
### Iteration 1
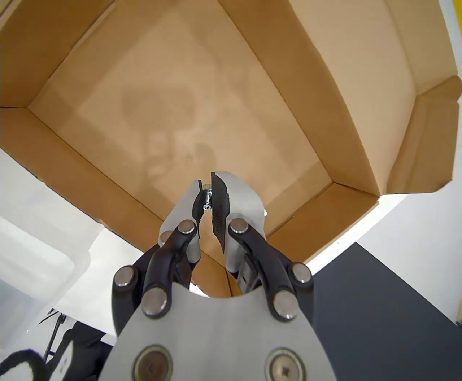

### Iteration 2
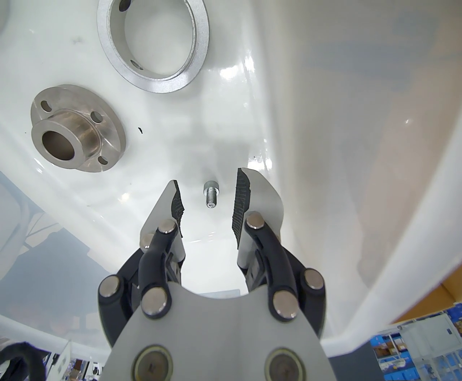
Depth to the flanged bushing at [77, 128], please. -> 9.2 cm
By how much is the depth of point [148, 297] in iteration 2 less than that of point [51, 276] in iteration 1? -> 17.2 cm
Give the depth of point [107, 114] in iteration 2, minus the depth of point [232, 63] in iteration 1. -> -6.9 cm
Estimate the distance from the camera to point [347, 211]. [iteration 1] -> 19.6 cm
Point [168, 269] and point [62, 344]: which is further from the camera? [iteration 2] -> point [62, 344]
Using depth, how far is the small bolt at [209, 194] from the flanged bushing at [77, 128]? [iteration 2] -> 9.0 cm
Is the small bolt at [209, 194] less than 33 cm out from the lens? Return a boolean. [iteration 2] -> true
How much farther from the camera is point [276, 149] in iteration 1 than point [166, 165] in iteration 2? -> 7.7 cm
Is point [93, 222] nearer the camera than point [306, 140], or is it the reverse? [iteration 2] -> point [306, 140]
